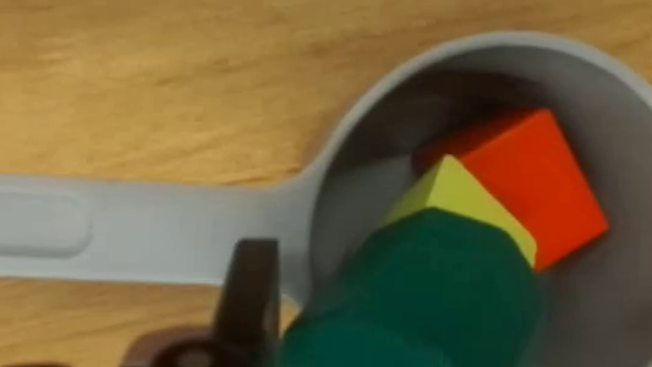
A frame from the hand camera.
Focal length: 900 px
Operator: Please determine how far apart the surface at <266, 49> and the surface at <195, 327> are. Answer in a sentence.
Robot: I'd say 0.073 m.
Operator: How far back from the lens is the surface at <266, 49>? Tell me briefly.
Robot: Roughly 0.224 m.
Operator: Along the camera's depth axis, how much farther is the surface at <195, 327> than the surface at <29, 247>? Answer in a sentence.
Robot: The gap is 0.064 m.
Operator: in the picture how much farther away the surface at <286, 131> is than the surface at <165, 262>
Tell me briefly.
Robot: Approximately 0.059 m.
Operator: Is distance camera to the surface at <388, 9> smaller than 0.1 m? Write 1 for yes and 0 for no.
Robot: 0
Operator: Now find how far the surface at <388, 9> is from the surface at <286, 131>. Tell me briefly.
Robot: 0.041 m or so.
